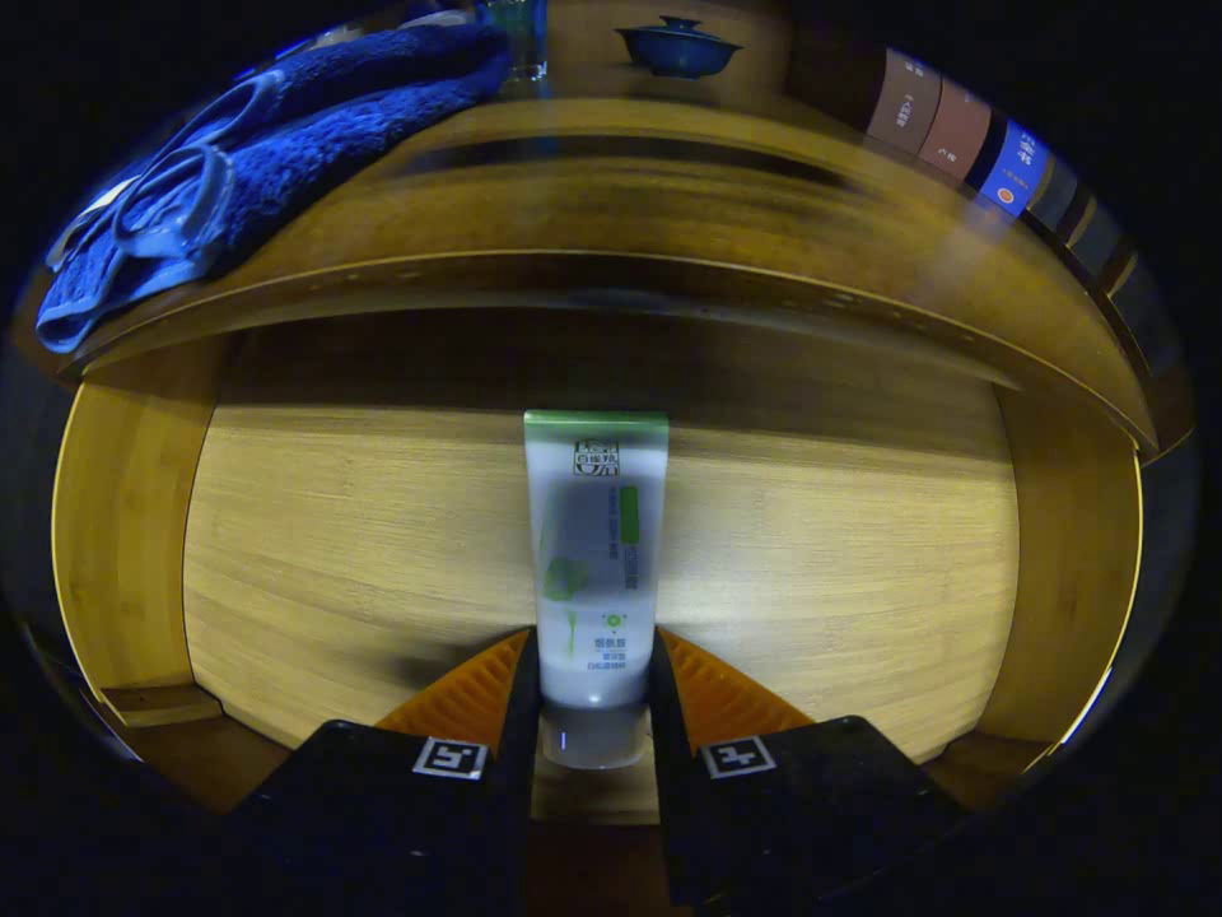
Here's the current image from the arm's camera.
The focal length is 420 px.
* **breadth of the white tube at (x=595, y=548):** 1.4 in
